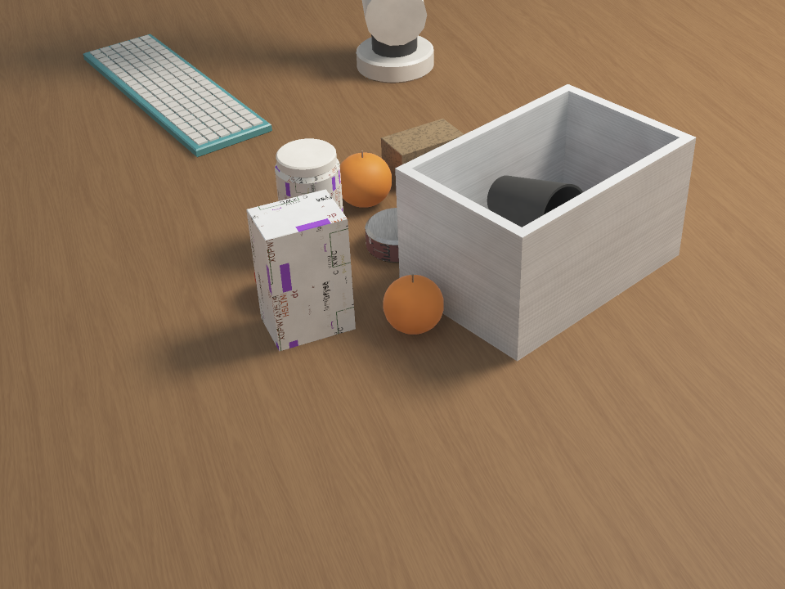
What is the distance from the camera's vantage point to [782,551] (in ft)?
3.389

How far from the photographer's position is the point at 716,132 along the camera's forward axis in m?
1.665

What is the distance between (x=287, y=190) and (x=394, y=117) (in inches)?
16.32

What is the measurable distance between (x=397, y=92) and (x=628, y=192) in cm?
63.6

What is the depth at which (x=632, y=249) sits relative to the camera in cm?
133.0

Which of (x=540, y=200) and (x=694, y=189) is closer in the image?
(x=540, y=200)

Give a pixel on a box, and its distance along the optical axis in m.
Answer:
(302, 268), 1.238 m

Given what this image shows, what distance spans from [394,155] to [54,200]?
1.603 feet

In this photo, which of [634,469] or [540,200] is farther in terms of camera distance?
[540,200]

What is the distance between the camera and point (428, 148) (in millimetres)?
1541

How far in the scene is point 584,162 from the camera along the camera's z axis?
4.777 ft

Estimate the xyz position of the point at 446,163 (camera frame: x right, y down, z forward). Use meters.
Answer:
(0.065, -0.156, 1.320)

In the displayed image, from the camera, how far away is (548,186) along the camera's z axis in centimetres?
128.8

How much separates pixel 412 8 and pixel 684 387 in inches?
32.79

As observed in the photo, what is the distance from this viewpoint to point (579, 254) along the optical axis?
1252mm

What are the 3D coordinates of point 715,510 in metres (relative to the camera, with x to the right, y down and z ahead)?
(0.313, 0.210, 1.076)

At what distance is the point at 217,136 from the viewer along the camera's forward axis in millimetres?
1675

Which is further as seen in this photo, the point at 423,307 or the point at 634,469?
the point at 423,307
